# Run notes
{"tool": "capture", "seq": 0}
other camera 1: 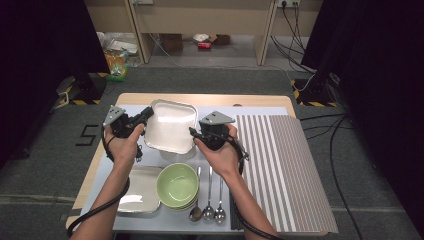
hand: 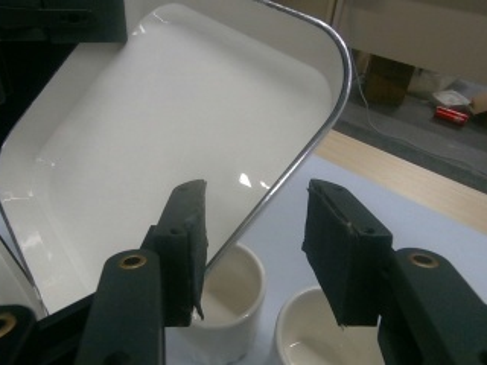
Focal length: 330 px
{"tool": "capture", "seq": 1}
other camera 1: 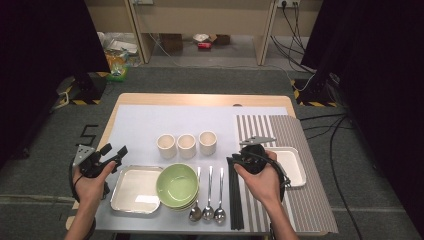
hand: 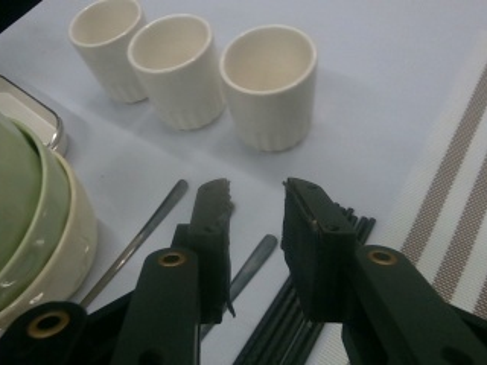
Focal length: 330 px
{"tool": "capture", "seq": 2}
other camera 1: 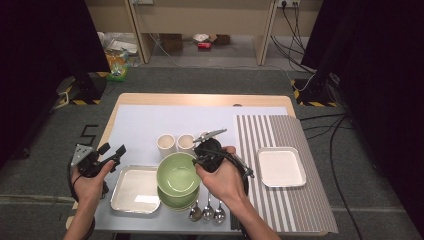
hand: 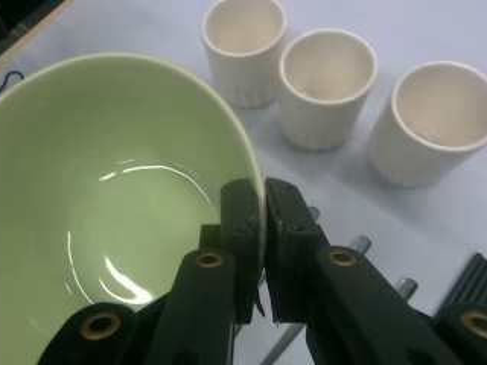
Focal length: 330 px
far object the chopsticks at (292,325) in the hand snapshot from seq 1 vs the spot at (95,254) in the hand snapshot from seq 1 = The spot at (95,254) in the hand snapshot from seq 1.
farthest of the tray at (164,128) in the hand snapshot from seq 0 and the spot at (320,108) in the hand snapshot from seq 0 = The tray at (164,128) in the hand snapshot from seq 0.
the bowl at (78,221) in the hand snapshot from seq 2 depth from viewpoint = 169 millimeters.
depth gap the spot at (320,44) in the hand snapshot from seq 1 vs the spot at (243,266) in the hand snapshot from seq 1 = 91 millimeters.
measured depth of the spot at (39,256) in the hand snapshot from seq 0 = 172 millimeters.
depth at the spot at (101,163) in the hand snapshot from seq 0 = 188 millimeters.
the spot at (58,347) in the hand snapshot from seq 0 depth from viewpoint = 59 millimeters.
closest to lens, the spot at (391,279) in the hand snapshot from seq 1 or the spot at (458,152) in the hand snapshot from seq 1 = The spot at (391,279) in the hand snapshot from seq 1.
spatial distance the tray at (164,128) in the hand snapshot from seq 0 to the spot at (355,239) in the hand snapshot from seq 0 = 133 millimeters.
